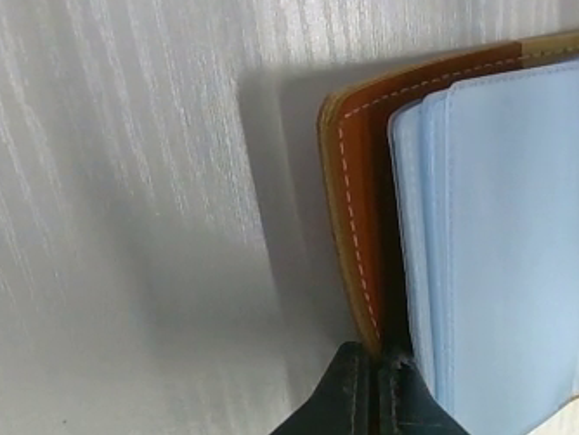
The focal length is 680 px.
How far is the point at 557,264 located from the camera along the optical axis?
15.0 cm

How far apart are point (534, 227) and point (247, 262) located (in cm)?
6.2

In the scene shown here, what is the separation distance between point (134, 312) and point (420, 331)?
54 millimetres

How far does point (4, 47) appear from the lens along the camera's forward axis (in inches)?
4.31

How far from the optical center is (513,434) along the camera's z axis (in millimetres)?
156

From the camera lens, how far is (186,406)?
0.140m

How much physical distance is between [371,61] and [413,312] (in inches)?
1.94

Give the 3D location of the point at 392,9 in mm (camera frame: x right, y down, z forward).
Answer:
(20, -39, 131)

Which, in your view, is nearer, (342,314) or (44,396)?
(44,396)

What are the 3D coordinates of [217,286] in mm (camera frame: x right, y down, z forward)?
(-14, 14, 135)

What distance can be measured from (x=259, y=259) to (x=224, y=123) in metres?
0.028

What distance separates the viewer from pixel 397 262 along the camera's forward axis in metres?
0.131

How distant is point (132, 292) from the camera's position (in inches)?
5.07

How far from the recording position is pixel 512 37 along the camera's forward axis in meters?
0.143

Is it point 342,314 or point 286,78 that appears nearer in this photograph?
point 286,78

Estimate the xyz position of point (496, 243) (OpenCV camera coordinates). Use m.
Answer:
(0.043, 0.005, 0.136)

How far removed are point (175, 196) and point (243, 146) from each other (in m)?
0.015

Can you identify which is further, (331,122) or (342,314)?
(342,314)

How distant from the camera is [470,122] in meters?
0.124

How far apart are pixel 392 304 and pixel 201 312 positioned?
1.48 inches

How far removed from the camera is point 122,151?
4.75 inches
